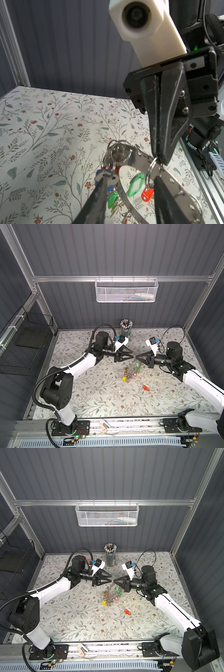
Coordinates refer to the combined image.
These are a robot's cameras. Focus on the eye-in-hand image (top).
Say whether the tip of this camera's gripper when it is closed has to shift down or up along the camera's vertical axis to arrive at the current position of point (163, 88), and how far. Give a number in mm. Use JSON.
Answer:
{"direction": "up", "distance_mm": 72}

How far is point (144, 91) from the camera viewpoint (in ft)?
0.424

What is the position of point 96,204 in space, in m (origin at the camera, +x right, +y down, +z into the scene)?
(-0.008, 0.047, 0.070)

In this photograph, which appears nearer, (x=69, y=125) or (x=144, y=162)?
(x=144, y=162)

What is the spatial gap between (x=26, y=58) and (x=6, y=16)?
14.5 centimetres

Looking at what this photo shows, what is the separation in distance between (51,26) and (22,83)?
30.4 cm

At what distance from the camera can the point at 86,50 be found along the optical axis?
0.591 m

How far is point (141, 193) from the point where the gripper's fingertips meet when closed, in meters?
0.268

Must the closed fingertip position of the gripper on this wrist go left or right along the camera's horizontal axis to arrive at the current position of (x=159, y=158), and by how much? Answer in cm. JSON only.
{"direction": "right", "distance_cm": 2.6}

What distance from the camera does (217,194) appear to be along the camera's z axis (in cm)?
31.7

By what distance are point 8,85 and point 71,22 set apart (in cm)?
38.5

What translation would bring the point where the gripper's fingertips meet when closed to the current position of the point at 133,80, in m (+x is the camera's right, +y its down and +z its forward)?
(0.014, -0.087, 0.056)

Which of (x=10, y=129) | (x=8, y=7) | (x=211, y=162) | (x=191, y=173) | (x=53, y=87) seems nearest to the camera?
(x=191, y=173)

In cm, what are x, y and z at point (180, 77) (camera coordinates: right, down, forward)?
(6.4, -3.0, 11.0)

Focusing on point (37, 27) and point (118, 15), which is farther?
point (37, 27)

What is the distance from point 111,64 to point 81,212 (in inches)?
23.86

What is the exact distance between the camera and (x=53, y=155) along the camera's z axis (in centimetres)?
38.6

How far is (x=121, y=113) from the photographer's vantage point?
559 millimetres

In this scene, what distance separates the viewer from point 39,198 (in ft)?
0.993

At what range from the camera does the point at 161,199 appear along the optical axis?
69mm

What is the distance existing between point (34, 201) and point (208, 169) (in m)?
0.474

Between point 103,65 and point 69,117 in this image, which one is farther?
point 103,65

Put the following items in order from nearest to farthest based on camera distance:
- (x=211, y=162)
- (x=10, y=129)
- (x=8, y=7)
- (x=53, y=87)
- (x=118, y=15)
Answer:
(x=118, y=15), (x=211, y=162), (x=10, y=129), (x=8, y=7), (x=53, y=87)

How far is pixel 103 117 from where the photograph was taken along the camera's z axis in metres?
0.528

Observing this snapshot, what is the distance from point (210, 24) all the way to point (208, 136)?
1.023ft

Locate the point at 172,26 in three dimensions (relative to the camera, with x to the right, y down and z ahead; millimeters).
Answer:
(54, -72, 106)

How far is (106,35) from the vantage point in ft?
1.793
